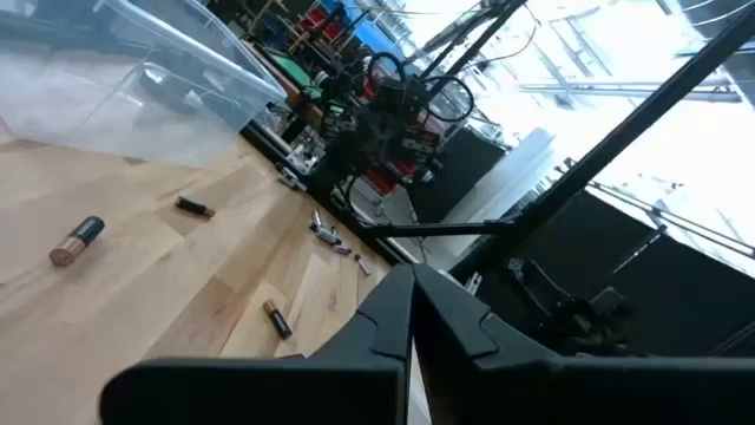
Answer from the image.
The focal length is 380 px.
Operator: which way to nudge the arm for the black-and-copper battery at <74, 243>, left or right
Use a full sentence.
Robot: In this image, the black-and-copper battery at <74, 243> sits on the gripper's left.
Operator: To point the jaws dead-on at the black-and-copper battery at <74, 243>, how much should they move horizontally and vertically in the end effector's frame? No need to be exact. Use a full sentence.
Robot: The alignment correction needed for the black-and-copper battery at <74, 243> in gripper coordinates is 23 cm to the left and 5 cm down.
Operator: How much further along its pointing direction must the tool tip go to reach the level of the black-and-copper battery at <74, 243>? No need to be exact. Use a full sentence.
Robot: For the fingertips to be even with the black-and-copper battery at <74, 243>, the arm must advance 15 cm.
